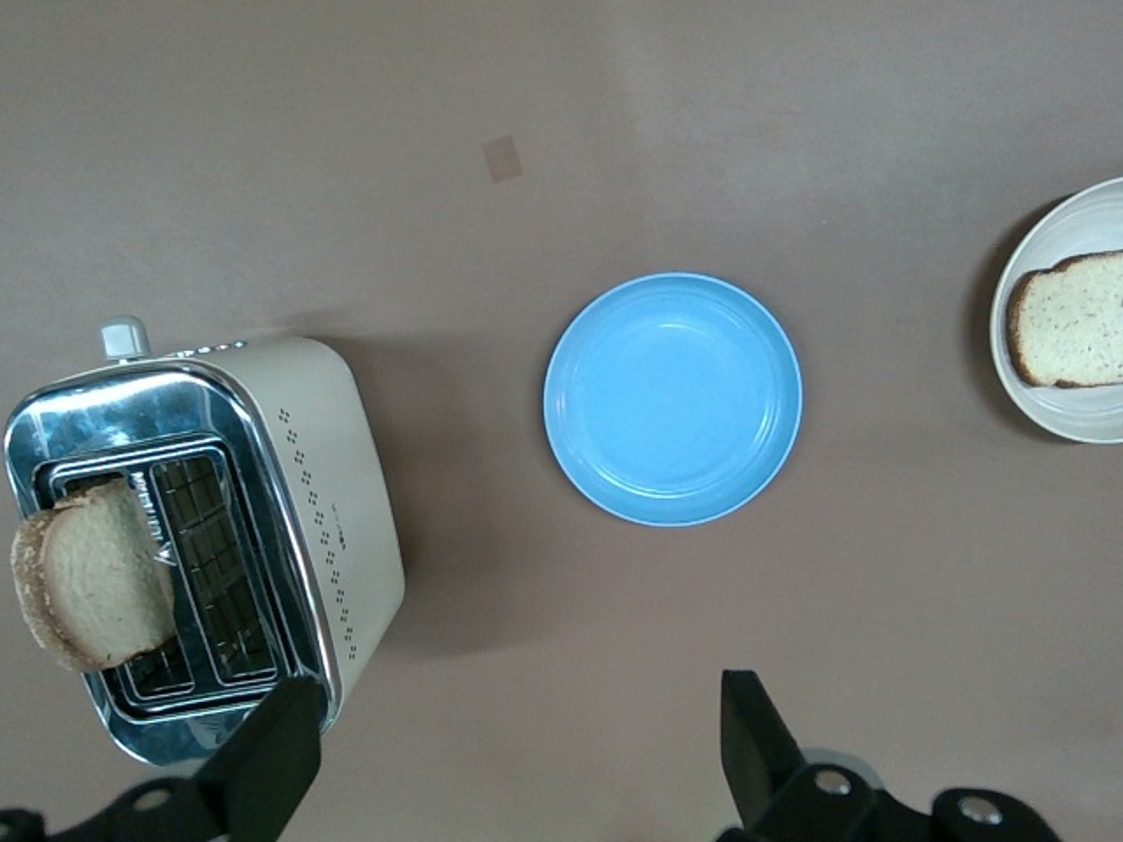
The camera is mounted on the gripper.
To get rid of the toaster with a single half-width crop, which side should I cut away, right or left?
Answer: left
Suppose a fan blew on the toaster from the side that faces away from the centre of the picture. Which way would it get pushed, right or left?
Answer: right
